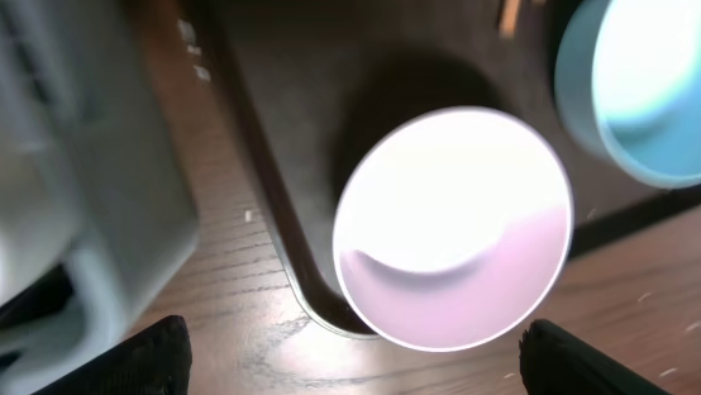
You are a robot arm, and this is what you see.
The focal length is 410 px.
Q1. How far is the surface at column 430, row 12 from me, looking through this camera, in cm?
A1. 21.7

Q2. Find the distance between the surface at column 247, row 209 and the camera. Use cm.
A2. 22.1

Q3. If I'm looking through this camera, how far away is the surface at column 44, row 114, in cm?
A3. 11.8

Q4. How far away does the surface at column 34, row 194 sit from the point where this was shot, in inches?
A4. 4.6

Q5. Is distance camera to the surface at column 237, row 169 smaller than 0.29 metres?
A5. Yes

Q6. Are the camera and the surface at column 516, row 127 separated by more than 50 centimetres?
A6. No

